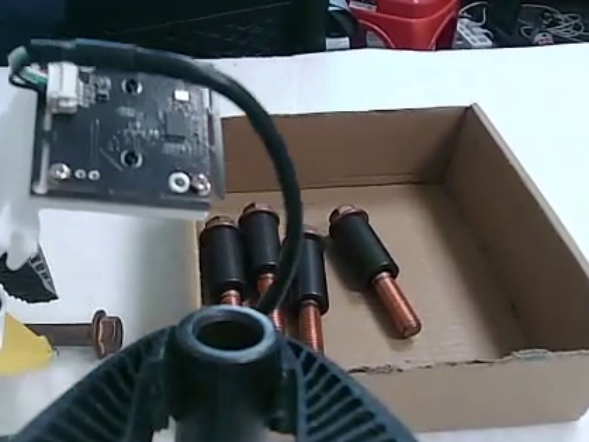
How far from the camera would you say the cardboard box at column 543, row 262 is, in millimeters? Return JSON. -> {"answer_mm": 270}
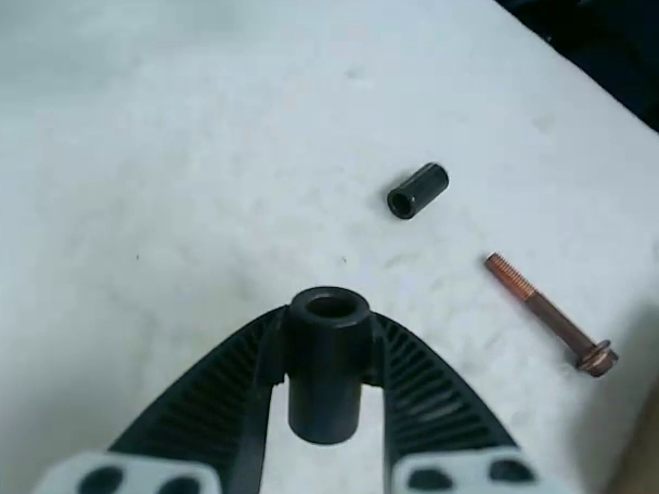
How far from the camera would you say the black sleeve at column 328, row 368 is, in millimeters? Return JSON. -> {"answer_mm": 121}
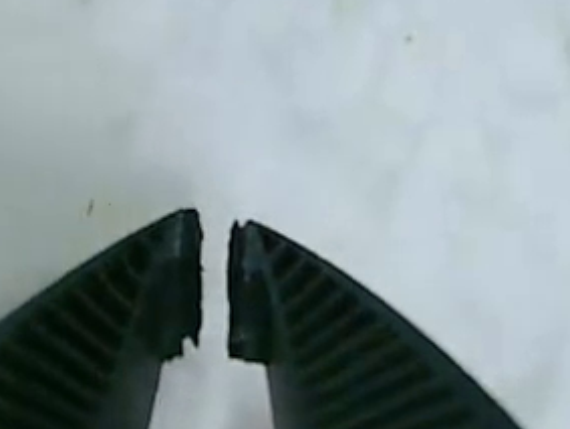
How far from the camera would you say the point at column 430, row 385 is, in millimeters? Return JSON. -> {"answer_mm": 102}
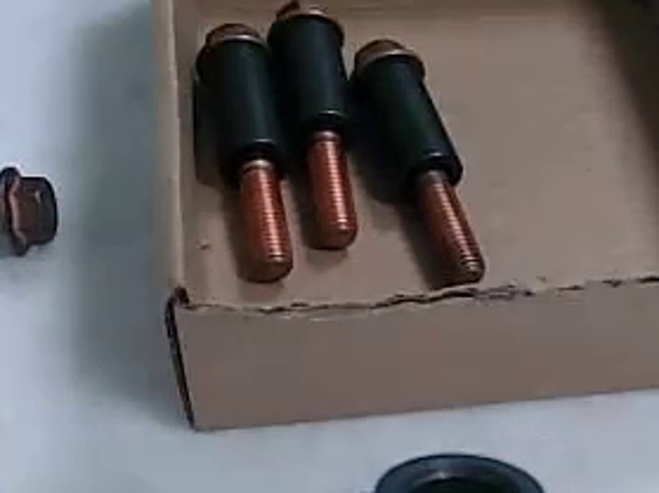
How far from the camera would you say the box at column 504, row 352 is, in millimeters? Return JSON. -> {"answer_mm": 221}
